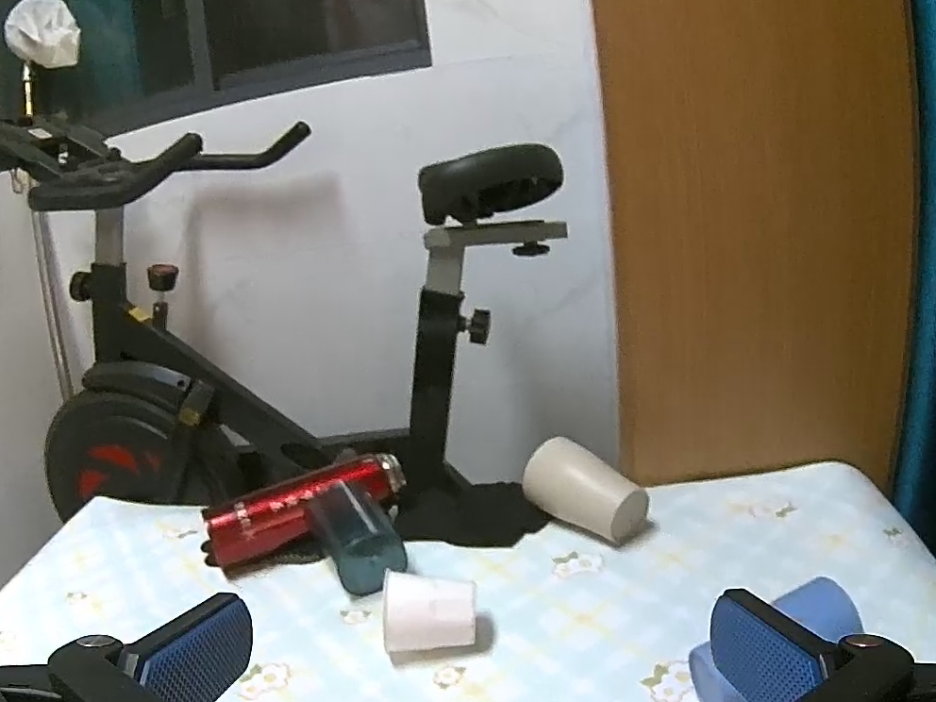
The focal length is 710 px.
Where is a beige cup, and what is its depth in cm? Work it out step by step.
Position in the image: (586, 492)
Opposite edges: (531, 457), (642, 531)
Apparent span = √((642 − 531)² + (531 − 457)²) = 133 px
Physical span ≈ 12.4 cm
Distance from the camera = focal length × physical span / apparent span = 710 × 12.4 / 133 = 66.2 cm
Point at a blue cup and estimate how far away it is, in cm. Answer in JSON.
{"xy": [827, 612], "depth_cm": 39.6}
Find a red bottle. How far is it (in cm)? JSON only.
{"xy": [298, 510], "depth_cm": 65.6}
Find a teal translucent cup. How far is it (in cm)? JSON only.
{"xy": [357, 542], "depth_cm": 58.3}
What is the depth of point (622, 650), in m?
0.496
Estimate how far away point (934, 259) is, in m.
0.581
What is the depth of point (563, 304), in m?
1.360
